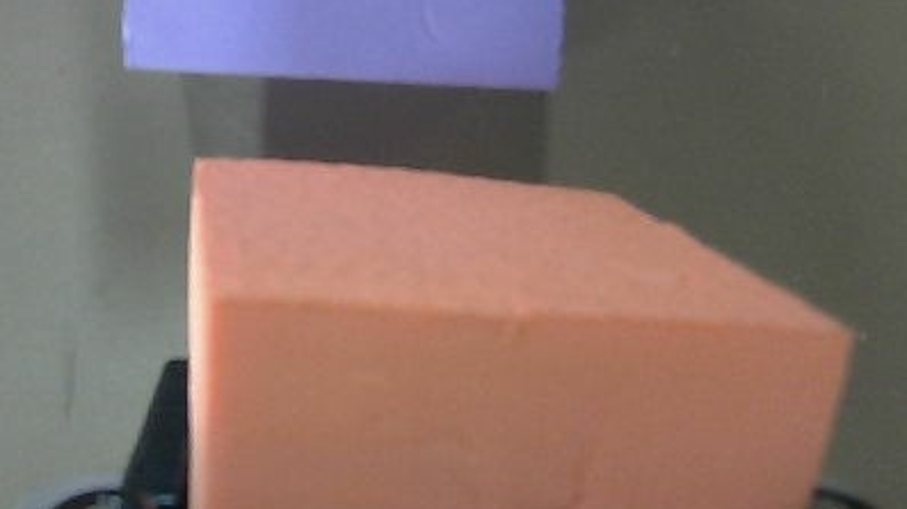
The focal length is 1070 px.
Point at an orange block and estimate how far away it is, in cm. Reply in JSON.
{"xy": [506, 425], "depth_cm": 9.2}
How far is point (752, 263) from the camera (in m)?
0.208
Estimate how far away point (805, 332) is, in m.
0.093
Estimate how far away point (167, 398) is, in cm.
13.8
